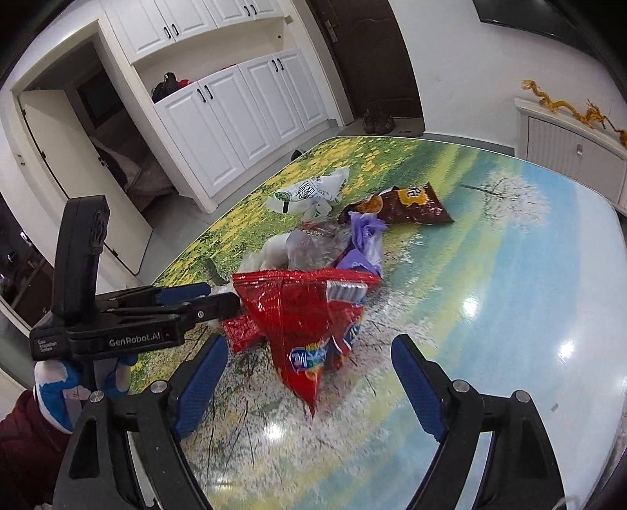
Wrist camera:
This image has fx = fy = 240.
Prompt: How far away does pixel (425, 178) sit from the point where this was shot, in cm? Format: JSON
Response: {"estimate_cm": 26.8}

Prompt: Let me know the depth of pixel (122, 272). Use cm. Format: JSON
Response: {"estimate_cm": 132.8}

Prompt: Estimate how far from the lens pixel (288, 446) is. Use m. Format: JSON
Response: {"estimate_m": 0.132}

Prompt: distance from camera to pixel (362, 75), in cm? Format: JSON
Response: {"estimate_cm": 164.7}

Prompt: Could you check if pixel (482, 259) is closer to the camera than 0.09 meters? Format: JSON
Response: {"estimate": false}

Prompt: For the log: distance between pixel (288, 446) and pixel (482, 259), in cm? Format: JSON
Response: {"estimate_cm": 21.1}

